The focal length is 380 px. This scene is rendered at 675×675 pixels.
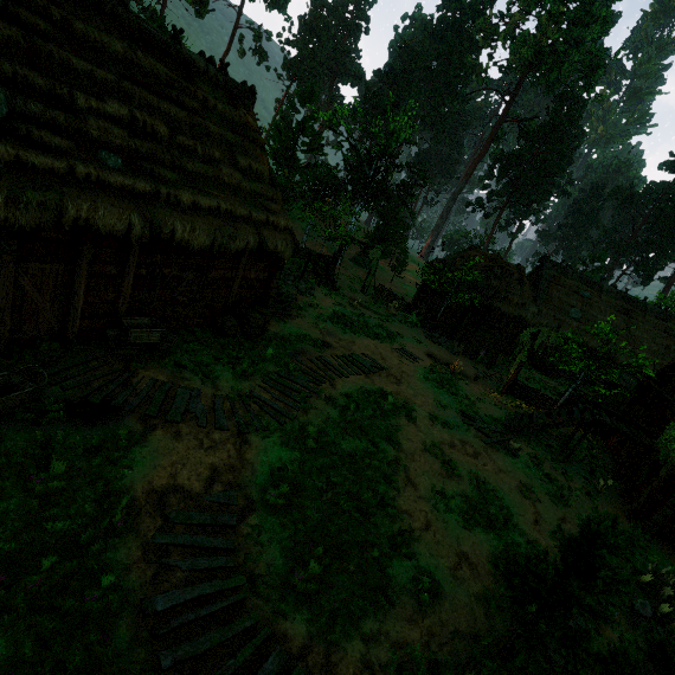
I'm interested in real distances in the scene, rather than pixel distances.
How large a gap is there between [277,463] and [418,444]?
16.6ft

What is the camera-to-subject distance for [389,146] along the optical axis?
32.2 m

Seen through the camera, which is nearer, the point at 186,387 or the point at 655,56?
the point at 186,387

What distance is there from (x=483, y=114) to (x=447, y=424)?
242ft

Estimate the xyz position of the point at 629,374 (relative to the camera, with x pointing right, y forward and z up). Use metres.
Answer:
(19.27, 24.48, -2.53)

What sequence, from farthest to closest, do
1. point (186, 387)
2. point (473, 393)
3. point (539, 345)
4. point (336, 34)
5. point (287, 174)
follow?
1. point (336, 34)
2. point (287, 174)
3. point (539, 345)
4. point (473, 393)
5. point (186, 387)

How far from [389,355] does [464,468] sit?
6937 mm

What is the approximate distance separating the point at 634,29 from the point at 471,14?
170 ft

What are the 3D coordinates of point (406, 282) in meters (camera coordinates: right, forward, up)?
(8.46, 46.25, 6.55)

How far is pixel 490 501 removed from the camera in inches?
427

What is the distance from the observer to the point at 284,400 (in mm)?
10958

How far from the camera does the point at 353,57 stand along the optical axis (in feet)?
206

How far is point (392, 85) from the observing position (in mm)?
55739

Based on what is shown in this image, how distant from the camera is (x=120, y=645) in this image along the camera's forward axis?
4938mm

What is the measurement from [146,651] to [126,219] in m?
8.23

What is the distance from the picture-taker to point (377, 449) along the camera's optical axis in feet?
35.2

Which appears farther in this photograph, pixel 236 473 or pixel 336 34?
pixel 336 34

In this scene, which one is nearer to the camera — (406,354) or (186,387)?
(186,387)

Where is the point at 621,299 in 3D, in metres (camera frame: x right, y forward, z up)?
(23.70, 31.28, 3.12)

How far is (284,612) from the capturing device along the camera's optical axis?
6093 millimetres

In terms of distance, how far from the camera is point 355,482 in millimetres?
9279

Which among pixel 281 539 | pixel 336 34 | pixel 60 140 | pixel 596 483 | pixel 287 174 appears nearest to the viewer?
pixel 281 539

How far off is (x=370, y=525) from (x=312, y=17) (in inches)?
2581
